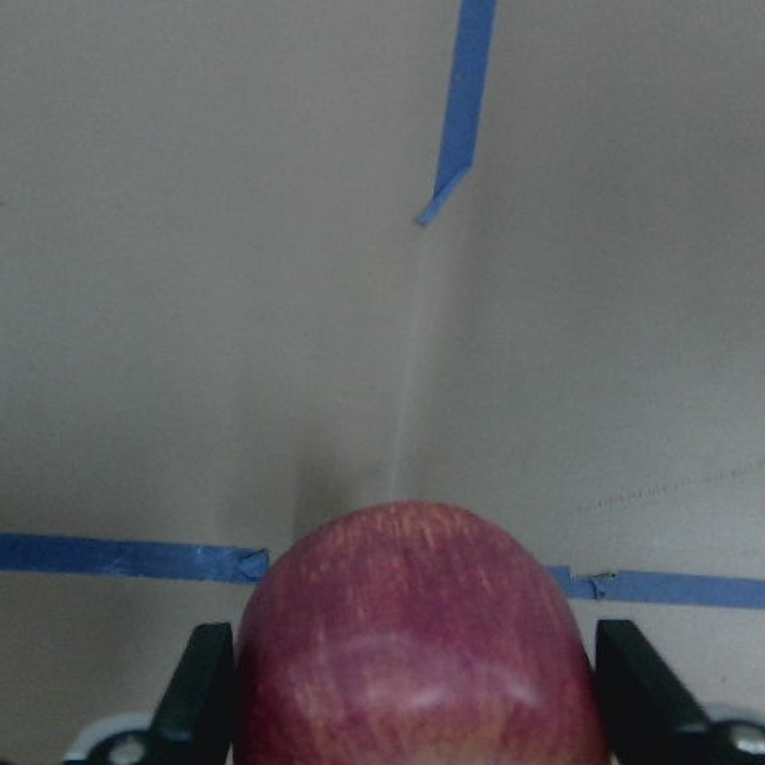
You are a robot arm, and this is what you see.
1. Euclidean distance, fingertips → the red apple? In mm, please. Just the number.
13
